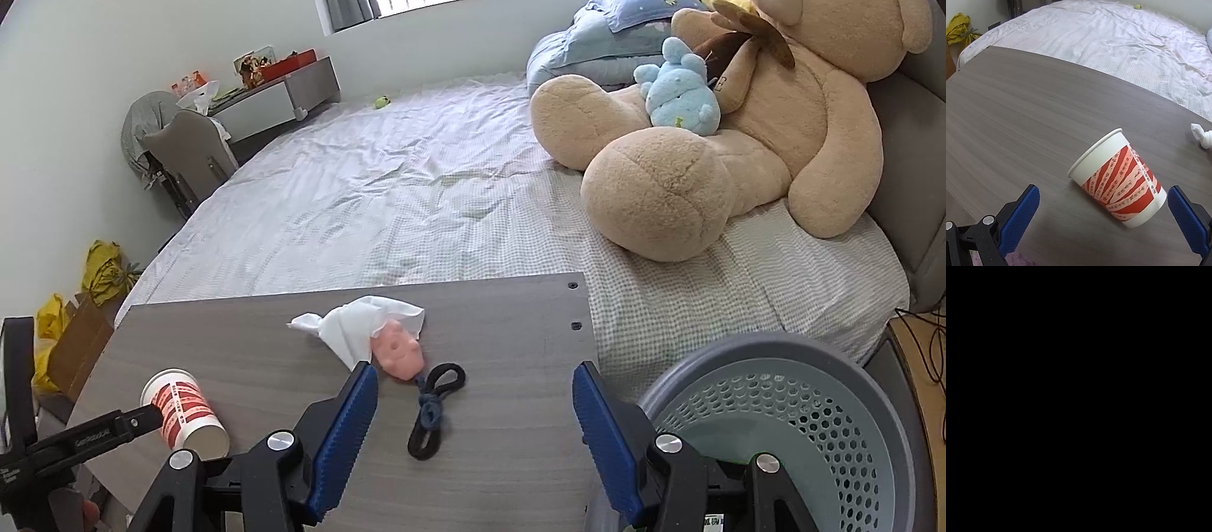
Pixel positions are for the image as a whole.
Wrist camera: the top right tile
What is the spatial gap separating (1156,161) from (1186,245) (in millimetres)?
124

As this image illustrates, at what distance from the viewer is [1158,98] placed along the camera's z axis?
0.863 ft

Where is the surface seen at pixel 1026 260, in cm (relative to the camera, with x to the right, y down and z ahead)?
(-6.4, 13.5, 13.2)

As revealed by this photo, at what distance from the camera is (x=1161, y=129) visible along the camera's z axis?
0.228 metres

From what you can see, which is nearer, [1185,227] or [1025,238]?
[1185,227]

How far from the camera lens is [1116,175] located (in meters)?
0.127

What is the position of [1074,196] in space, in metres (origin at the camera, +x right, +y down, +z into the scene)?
(-0.006, 0.071, 0.175)

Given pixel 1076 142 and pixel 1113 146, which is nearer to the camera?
pixel 1113 146

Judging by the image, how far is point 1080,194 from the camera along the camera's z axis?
0.580 feet

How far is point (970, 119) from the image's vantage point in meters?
0.235

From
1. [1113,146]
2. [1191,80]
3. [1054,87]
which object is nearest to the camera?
[1113,146]

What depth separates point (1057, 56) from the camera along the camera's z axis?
0.488 m

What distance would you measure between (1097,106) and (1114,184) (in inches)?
5.80

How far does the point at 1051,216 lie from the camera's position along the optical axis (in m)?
0.163

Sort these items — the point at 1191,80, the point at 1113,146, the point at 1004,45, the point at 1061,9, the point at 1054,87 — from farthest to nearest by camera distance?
the point at 1061,9
the point at 1004,45
the point at 1191,80
the point at 1054,87
the point at 1113,146

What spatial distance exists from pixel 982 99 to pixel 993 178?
154mm

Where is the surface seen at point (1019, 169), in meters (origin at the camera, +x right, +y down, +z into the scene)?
(-0.075, 0.044, 0.192)

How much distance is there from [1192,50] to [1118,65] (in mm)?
556

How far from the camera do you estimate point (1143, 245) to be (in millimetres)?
141

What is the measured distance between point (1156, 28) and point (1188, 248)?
1034 mm

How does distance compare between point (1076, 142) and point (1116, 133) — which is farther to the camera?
point (1076, 142)

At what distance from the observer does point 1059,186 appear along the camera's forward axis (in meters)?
0.182

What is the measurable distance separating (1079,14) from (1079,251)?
3.303 ft
